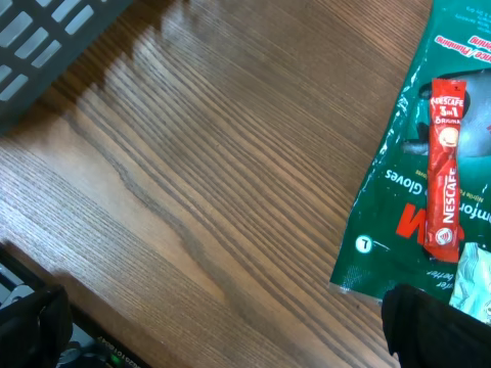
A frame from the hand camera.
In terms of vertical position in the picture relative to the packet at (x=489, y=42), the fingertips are further down.
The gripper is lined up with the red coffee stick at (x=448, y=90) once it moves 18.6 centimeters right and 2.0 centimeters up.
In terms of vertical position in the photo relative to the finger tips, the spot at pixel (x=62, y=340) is further down.
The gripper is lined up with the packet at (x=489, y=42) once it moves 22.5 centimeters right and 5.8 centimeters up.
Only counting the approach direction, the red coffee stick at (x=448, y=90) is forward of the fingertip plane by 22.0 centimeters.
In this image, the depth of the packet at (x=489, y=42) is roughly 28.7 centimeters.
